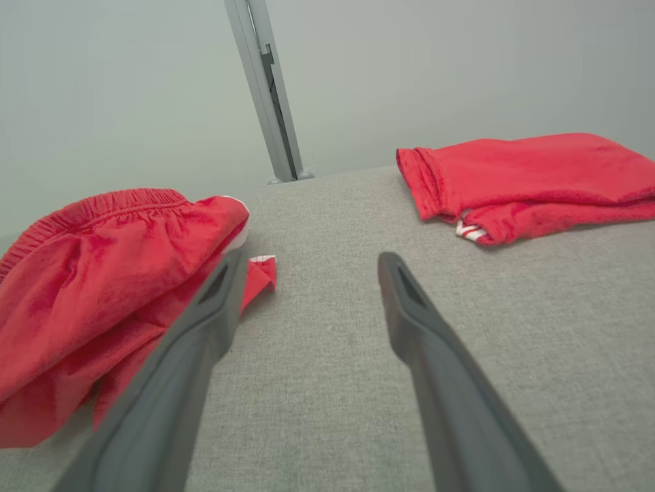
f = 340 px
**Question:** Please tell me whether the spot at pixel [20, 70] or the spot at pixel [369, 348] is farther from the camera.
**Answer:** Probably the spot at pixel [20, 70].

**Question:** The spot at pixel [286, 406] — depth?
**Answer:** Somewhere near 18.7 centimeters.

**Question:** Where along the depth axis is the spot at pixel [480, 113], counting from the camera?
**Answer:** That's 65.2 centimeters.

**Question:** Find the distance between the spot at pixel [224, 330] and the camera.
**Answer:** Looks like 8.2 centimeters.

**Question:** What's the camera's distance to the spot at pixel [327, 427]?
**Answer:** It's roughly 17.5 centimeters from the lens.

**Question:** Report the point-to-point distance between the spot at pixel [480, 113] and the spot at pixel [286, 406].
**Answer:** ~66.4 centimeters

